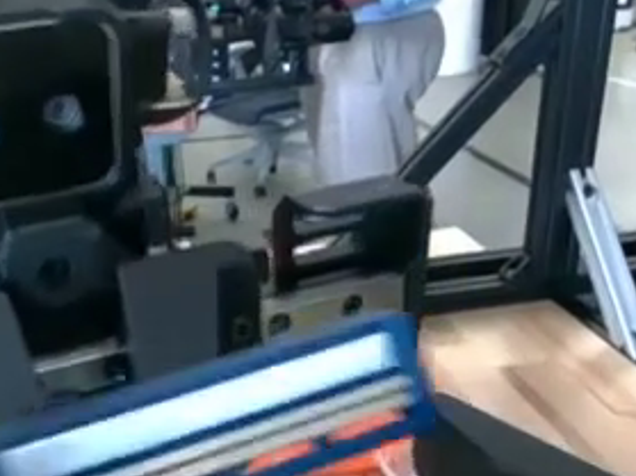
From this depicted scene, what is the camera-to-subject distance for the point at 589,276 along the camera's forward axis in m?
0.670

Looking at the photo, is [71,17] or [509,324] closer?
[71,17]

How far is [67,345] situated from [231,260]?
0.142 feet

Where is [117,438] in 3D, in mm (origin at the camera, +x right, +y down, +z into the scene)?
(-24, 24, 83)

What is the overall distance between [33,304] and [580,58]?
53.7 cm

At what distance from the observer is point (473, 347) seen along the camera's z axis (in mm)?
604

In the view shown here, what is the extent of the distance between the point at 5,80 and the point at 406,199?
0.321 feet

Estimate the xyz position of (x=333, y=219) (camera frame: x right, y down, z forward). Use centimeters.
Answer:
(0.3, -0.4, 18.5)

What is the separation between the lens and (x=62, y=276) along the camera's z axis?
0.164 meters

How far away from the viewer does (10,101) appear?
149 mm

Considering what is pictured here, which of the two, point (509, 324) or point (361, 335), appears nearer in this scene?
point (361, 335)

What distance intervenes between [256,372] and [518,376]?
0.503m

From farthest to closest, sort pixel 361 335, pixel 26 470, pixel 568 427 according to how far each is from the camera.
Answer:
pixel 568 427
pixel 361 335
pixel 26 470

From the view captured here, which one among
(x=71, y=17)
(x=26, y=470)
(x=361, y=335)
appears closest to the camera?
(x=26, y=470)

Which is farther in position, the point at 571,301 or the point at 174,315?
the point at 571,301

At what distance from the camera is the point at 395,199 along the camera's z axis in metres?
0.188

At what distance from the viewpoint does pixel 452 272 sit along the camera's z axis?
70.3 cm

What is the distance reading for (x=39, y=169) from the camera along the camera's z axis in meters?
0.159

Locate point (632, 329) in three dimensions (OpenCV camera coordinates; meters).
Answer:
(0.231, 0.070, 0.597)

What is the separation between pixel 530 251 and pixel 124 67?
0.559 metres

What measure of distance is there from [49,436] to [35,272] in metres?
0.086

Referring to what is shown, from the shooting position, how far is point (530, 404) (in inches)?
20.89

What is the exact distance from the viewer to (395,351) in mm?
98
